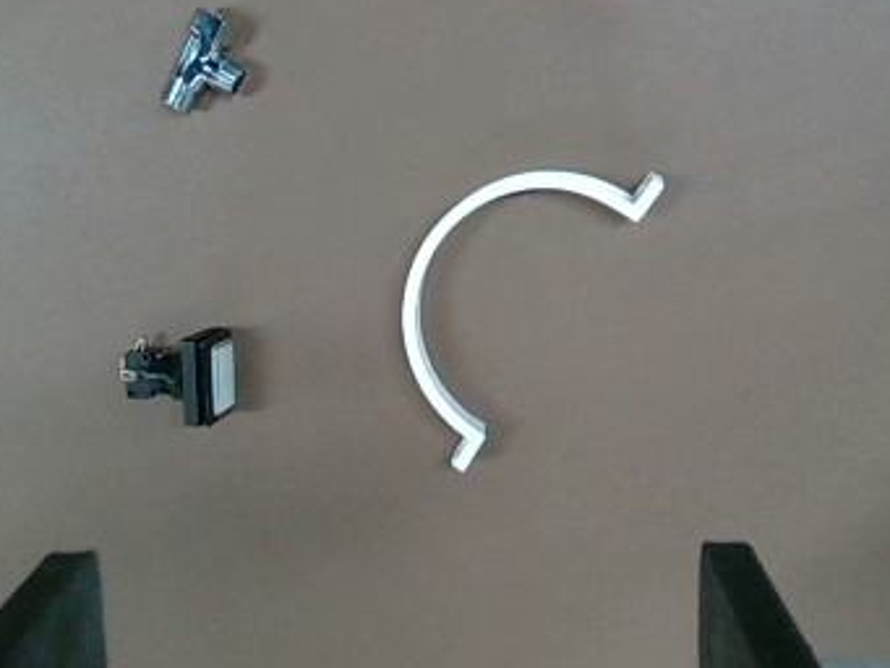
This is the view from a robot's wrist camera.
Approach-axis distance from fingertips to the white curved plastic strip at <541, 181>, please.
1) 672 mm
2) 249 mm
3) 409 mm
3
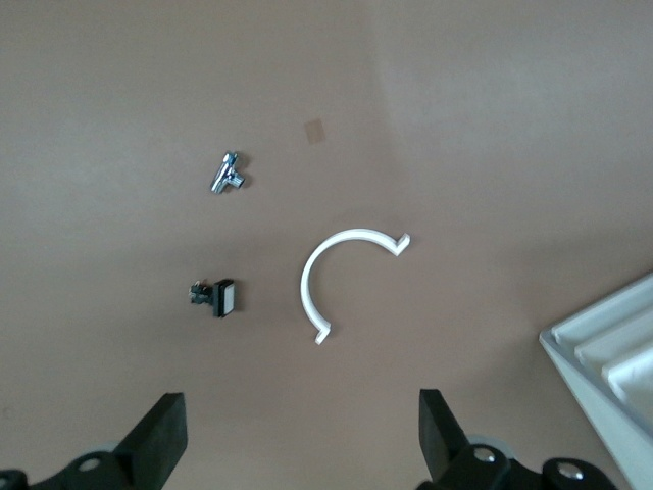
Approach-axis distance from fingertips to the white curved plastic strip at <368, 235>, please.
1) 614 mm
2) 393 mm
2
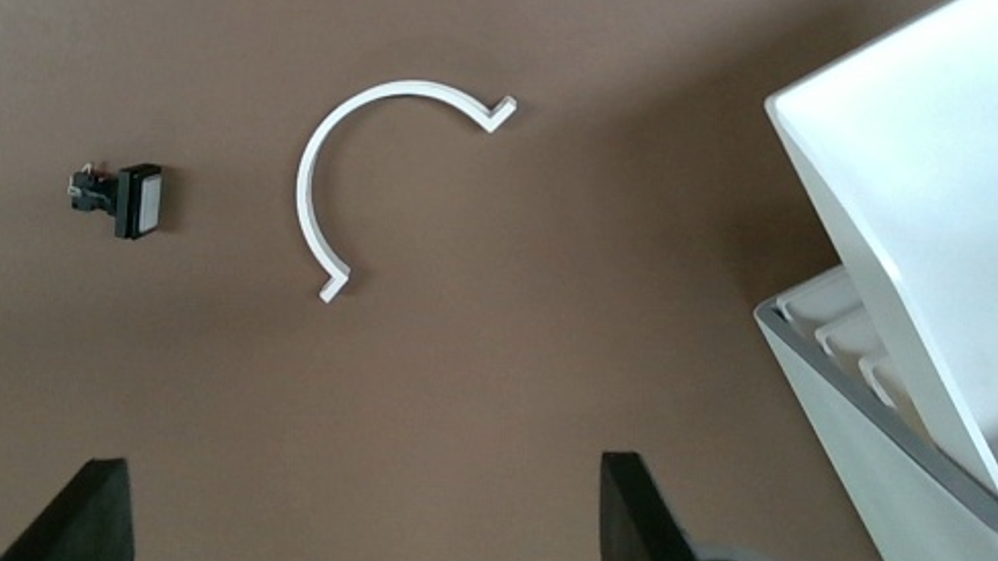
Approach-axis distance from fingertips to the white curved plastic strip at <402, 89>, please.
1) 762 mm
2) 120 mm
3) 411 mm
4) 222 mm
3
